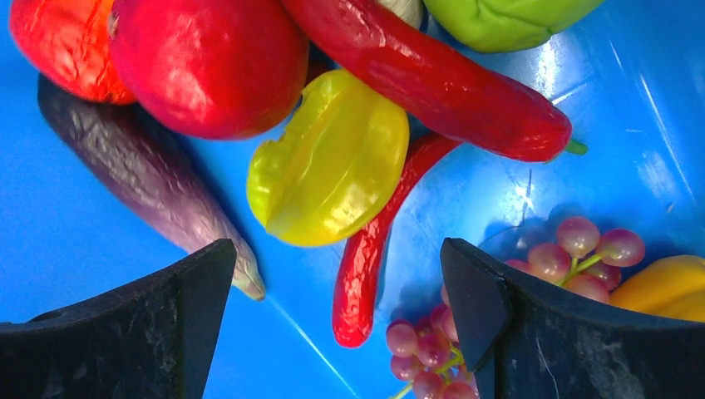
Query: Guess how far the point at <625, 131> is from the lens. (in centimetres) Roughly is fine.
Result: around 16 cm
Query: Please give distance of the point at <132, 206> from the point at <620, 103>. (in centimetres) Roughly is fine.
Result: around 24 cm
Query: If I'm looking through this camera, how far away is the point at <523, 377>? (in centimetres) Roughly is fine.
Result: around 8 cm
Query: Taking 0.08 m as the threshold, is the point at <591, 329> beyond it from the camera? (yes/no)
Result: no
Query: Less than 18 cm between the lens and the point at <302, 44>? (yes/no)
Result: yes
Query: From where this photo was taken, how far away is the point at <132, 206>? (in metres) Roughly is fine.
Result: around 0.19 m
